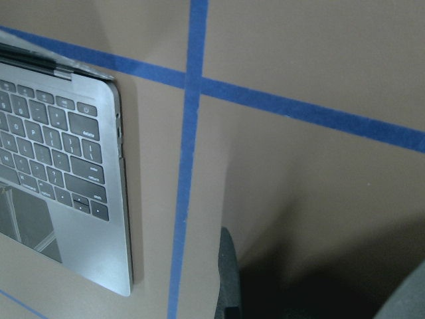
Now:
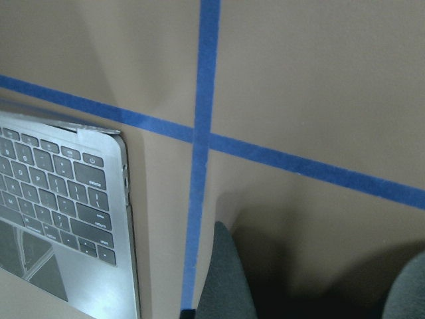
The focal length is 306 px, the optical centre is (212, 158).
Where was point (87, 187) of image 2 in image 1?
[81, 138]
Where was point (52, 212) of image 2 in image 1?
[47, 167]
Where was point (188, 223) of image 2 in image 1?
[180, 175]
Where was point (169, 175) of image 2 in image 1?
[161, 124]
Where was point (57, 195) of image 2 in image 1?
[51, 149]
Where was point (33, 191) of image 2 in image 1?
[28, 145]
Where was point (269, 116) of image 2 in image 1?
[259, 56]
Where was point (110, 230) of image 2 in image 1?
[103, 183]
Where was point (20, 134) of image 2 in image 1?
[16, 85]
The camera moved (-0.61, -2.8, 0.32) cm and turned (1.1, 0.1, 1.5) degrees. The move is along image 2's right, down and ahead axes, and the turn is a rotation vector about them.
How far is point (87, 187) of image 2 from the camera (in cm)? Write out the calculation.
In image 1: (81, 138)
Lens distortion: small
With the camera's turn undone = (81, 138) rotated by (-1.1, -0.1, -1.5) degrees = (80, 147)
Shift in y = 147 - 187 = -40 px
Pixels from centre = 147 - 158 = -11 px
Depth = (focal length * move down - pixels from centre * move ahead) / shift = (306 * (-2.8) - (-11) * 0.32) / (-40) = (-856.8 - (-3.52)) / (-40) = -853.28 / (-40) = 21.3 cm
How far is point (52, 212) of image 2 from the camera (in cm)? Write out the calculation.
In image 1: (47, 167)
Lens distortion: small
With the camera's turn undone = (47, 167) rotated by (-1.1, -0.1, -1.5) degrees = (47, 177)
Shift in y = 177 - 212 = -35 px
Pixels from centre = 177 - 158 = 19 px
Depth = (focal length * move down - pixels from centre * move ahead) / shift = (306 * (-2.8) - 19 * 0.32) / (-35) = (-856.8 - 6.08) / (-35) = -862.88 / (-35) = 24.7 cm
